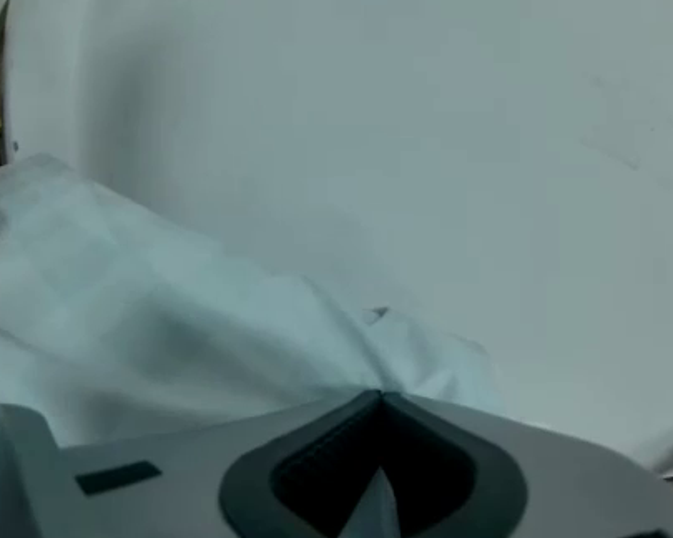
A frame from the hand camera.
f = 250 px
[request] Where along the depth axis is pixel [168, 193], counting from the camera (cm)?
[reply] About 47.3 centimeters
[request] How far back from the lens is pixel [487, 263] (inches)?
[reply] About 12.0 inches
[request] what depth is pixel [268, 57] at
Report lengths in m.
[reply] About 0.287 meters
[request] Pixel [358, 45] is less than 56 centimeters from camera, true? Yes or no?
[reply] Yes
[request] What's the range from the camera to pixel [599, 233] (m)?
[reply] About 0.220 meters
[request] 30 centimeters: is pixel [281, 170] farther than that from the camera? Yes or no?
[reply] Yes
